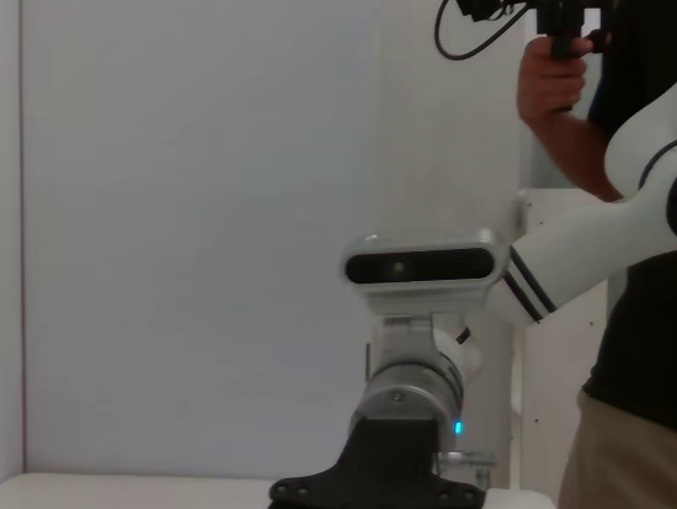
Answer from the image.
In camera coordinates, the spot at pixel (565, 401) has a depth of 171.3 cm.
Measured from the camera, the spot at pixel (192, 350) is 81.4 cm away.
The camera is separated from the spot at pixel (148, 414) by 81.9 cm.
